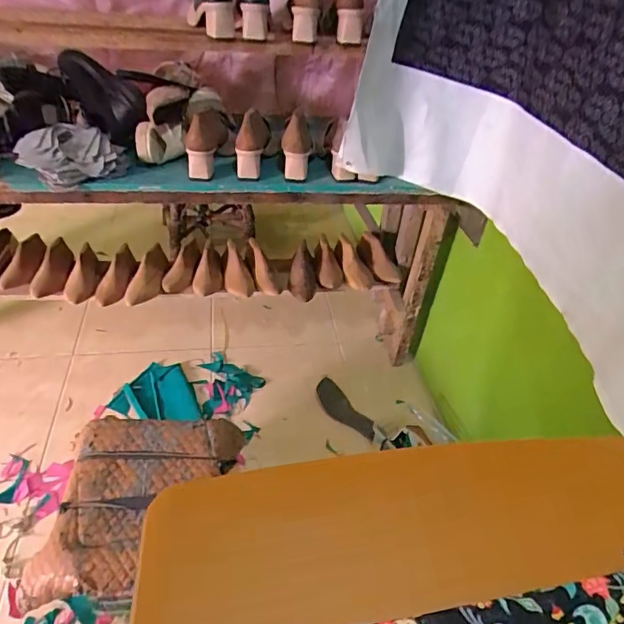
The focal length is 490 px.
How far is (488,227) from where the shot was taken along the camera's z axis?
1.074 meters

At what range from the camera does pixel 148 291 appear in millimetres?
1272

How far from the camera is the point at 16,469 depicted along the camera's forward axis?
115.1 cm

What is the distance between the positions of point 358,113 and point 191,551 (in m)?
0.850

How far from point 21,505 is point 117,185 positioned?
0.727 m

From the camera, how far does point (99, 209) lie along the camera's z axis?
2007mm

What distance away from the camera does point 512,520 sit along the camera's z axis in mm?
401

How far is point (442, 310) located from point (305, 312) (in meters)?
0.452

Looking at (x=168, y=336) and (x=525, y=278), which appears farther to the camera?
(x=168, y=336)

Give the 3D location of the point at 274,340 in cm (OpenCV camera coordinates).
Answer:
(-12.0, 9.2, 157.1)

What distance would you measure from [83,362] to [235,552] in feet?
3.826

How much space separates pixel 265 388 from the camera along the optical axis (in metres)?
1.394

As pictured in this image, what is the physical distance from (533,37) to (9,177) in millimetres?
998

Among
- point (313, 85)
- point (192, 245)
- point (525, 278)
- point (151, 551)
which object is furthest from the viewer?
point (192, 245)

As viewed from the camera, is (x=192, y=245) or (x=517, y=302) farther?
(x=192, y=245)

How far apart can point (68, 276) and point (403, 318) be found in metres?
0.900

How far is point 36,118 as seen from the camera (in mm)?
1030

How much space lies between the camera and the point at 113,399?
1320mm

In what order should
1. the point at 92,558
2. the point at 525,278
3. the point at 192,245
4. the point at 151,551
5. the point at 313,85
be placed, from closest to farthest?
the point at 151,551 → the point at 92,558 → the point at 525,278 → the point at 313,85 → the point at 192,245

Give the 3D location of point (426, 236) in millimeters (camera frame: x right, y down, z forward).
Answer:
(280, -184, 1199)

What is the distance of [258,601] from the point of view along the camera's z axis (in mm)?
410

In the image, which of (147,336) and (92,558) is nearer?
(92,558)

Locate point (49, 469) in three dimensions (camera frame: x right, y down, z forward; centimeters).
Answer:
(-61.6, 37.0, 115.1)
